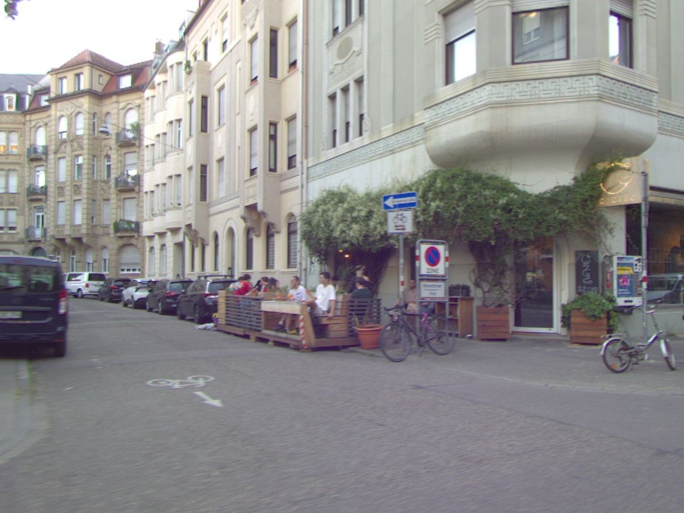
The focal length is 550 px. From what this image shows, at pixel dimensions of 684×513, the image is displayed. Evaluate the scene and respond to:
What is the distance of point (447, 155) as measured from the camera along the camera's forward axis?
12.7m

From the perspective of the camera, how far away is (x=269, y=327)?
40.0 feet

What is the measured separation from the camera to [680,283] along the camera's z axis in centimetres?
1437

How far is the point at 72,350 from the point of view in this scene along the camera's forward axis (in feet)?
32.5

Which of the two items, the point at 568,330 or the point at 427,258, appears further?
the point at 568,330

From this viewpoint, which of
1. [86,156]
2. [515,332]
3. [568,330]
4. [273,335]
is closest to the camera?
[568,330]

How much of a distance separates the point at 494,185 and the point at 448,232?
2.08 m

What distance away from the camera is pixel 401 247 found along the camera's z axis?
15047mm

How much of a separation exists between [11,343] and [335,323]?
662 centimetres

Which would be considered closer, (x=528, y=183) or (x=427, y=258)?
(x=427, y=258)

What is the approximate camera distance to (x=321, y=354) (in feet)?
32.9

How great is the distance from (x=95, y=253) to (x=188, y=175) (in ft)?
66.6

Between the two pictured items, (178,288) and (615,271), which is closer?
(615,271)

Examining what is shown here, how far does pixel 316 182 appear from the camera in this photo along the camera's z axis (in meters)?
19.0

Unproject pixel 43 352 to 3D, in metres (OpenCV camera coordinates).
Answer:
(-5.43, 1.67, 9.74)

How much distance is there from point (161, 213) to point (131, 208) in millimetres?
8742

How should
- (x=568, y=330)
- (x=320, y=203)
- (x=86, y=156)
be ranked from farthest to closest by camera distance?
(x=86, y=156)
(x=320, y=203)
(x=568, y=330)

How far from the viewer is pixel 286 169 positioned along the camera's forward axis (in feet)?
69.1

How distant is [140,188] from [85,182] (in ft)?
17.6

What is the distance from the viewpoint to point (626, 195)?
10852 millimetres

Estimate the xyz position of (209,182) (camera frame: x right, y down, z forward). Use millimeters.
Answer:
(-7156, -3858, 29254)

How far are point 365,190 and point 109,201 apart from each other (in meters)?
37.0

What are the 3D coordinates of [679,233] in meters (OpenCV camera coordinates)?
(13.46, -0.90, 22.35)
